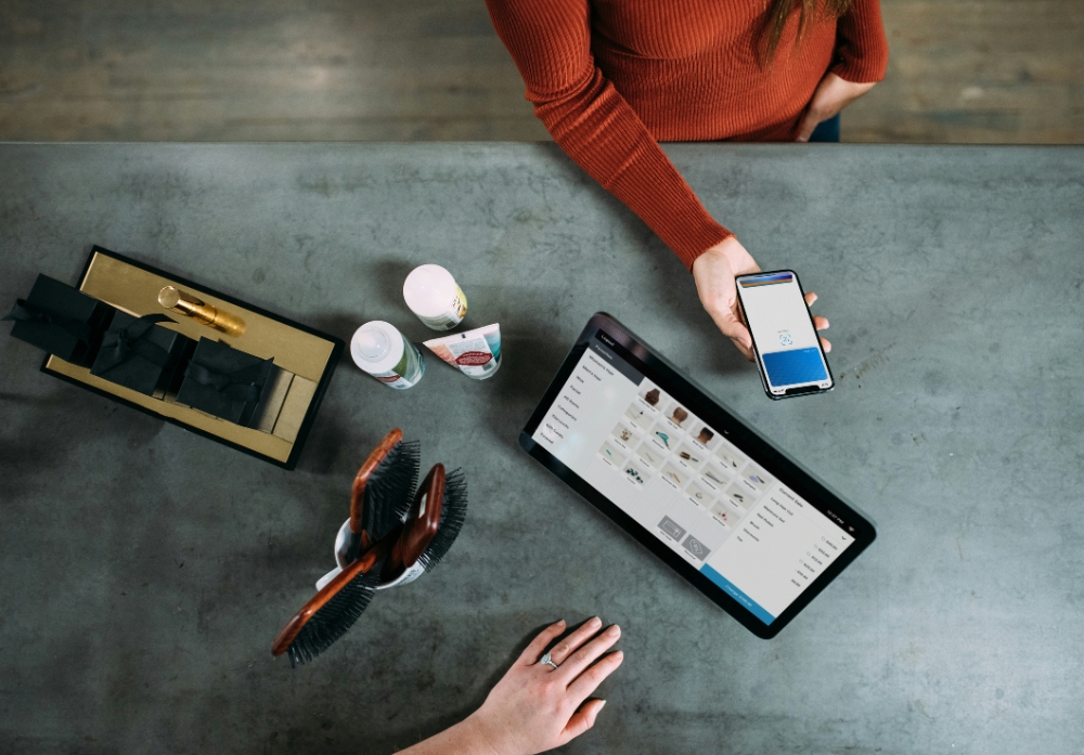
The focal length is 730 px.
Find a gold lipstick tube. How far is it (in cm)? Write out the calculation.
Location: (201, 311)
Endpoints: (158, 291), (244, 330)
Span in the image = √((244 - 158)² + (330 - 291)²) = 94 px
Real span ≈ 11.1 cm
Depth = focal length · real span / span in the image = 730 · 11.1 / 94 = 86.2 cm
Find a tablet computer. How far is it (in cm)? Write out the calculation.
Location: (692, 481)
Endpoints: (558, 374), (825, 585)
Span in the image = √((825 - 558)² + (585 - 374)²) = 340 px
Real span ≈ 36.7 cm
Depth = focal length · real span / span in the image = 730 · 36.7 / 340 = 78.8 cm
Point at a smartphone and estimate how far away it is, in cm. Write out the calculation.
Location: (783, 335)
Endpoints: (760, 273), (804, 394)
Span in the image = √((804 - 760)² + (394 - 273)²) = 129 px
Real span ≈ 14.7 cm
Depth = focal length · real span / span in the image = 730 · 14.7 / 129 = 83.2 cm
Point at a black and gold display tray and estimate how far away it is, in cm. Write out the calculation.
Location: (252, 339)
Endpoints: (78, 287), (317, 408)
Span in the image = √((317 - 78)² + (408 - 287)²) = 268 px
Real span ≈ 33.5 cm
Depth = focal length · real span / span in the image = 730 · 33.5 / 268 = 91.2 cm
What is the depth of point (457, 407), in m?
0.912
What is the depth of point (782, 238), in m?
0.908
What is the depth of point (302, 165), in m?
0.957
